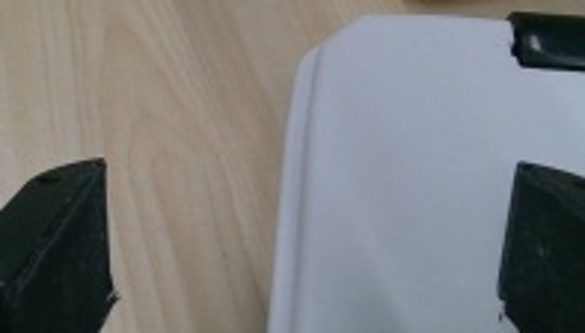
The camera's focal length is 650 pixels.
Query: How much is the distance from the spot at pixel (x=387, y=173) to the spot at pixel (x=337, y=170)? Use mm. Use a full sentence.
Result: Measured point to point, the spot at pixel (x=387, y=173) and the spot at pixel (x=337, y=170) are 12 mm apart.
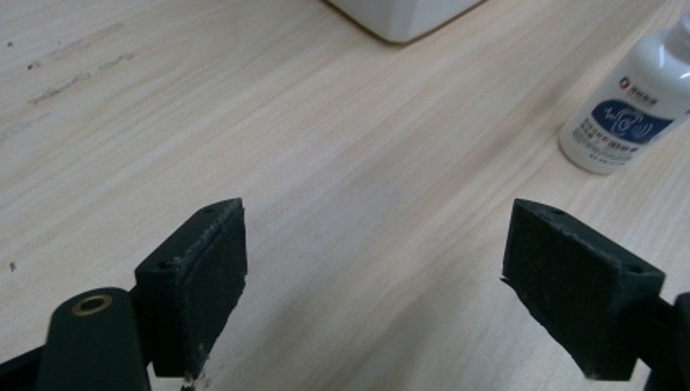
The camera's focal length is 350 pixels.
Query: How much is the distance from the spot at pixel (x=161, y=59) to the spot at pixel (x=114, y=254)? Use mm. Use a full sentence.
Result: Measured point to point, the spot at pixel (x=161, y=59) and the spot at pixel (x=114, y=254) are 105 mm apart.
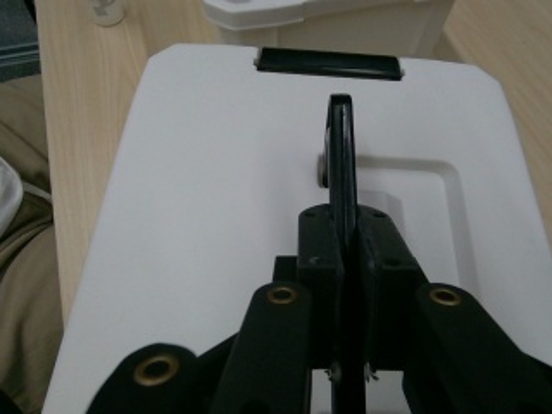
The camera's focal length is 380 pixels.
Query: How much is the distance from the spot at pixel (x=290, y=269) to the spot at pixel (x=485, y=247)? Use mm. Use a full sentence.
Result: Measured point to point, the spot at pixel (x=290, y=269) and the spot at pixel (x=485, y=247) are 84 mm apart.
